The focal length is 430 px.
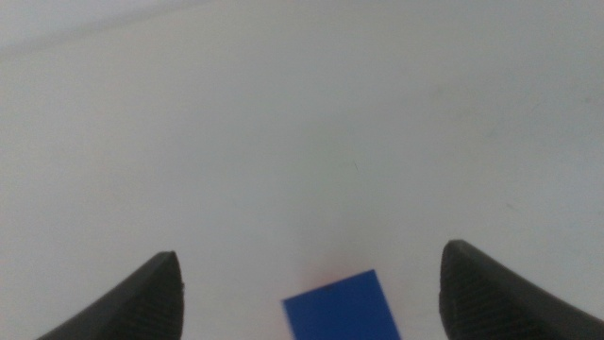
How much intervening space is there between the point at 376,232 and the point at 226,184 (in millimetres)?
134

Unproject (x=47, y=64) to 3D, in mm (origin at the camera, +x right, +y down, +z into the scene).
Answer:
(-246, -102, 417)

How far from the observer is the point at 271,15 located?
0.429m

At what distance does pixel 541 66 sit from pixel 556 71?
1.4cm

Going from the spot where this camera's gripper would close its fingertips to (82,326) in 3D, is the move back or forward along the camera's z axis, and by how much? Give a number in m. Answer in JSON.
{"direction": "back", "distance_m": 0.038}

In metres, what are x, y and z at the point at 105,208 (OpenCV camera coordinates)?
(-0.169, 0.033, 0.369)

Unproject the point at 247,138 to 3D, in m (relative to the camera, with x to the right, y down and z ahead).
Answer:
(-0.049, -0.029, 0.388)

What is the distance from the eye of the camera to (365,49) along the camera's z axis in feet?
1.359

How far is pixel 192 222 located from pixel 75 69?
196mm

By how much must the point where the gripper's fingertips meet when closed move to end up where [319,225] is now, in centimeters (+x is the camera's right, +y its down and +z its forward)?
(1.1, 1.6, 24.0)

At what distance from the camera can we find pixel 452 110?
0.391 metres

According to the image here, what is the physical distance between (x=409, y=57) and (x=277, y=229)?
0.207m

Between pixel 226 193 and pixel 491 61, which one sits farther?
pixel 491 61

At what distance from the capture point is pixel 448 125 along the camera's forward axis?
1.267ft

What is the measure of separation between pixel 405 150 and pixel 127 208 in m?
0.247

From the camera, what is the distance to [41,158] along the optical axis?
1.264 feet

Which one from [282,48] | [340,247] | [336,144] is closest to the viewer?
[340,247]

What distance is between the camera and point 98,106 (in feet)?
1.317

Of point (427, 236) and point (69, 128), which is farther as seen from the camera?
point (69, 128)

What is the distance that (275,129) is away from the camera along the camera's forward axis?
1.280ft

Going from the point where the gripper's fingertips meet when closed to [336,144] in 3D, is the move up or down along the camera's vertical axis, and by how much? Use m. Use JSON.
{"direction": "up", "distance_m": 0.054}

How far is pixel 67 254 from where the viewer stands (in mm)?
358

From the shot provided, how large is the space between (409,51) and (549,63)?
131 mm

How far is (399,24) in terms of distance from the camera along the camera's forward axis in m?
0.422

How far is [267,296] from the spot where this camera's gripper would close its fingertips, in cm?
23.5

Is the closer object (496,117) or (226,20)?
(496,117)

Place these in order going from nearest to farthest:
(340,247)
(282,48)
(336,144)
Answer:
(340,247), (336,144), (282,48)
